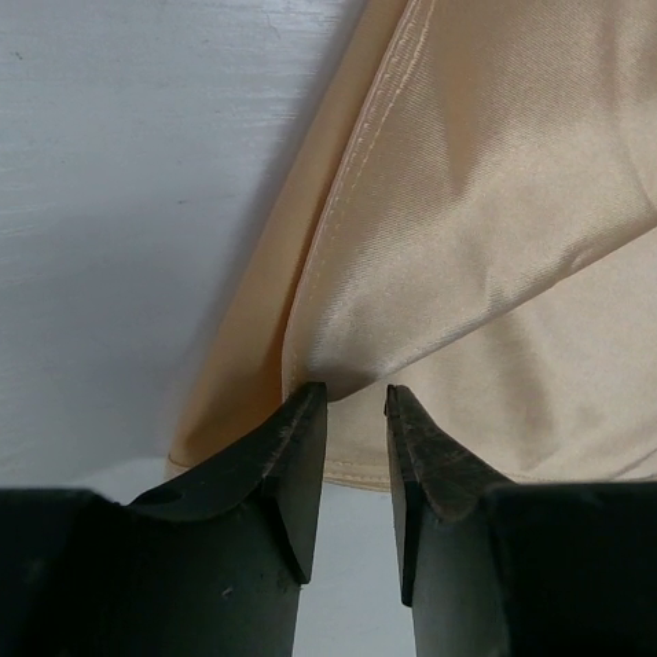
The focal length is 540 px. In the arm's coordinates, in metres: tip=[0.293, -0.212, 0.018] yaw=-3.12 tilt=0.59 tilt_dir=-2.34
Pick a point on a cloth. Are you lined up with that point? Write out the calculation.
Cloth: at (542, 217)
Where the gripper would land: (343, 378)
Error right in the image ≈ 0.064 m
Error up in the image ≈ 0.040 m
Image right, in the arm's axes = (cos(yaw), sin(yaw)) = (cos(-3.12), sin(-3.12)) = (-1.000, -0.022)
Image up, in the arm's axes = (-sin(yaw), cos(yaw)) = (0.022, -1.000)
Move = error right * image right + error up * image up = 0.064 * (-1.000, -0.022) + 0.040 * (0.022, -1.000) = (-0.063, -0.041) m
New position = tip + move = (0.293, -0.212) + (-0.063, -0.041) = (0.230, -0.253) m
Length of the move = sqrt((-0.063)^2 + (-0.041)^2) = 0.075 m
Lined up (within 0.02 m)? 0.075 >= 0.02, so no
